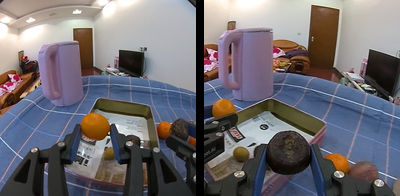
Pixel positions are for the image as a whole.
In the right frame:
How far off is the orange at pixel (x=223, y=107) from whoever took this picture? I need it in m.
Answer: 0.173 metres
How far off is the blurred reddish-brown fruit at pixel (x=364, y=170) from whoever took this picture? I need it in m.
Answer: 0.154 metres
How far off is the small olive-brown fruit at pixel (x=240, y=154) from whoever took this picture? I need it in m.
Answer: 0.196 metres
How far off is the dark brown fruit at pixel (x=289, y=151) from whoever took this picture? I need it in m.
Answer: 0.106 metres
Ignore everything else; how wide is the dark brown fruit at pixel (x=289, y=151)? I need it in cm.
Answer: 3.5 centimetres
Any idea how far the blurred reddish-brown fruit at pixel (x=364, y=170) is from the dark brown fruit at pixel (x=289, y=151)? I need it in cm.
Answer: 12.4 centimetres
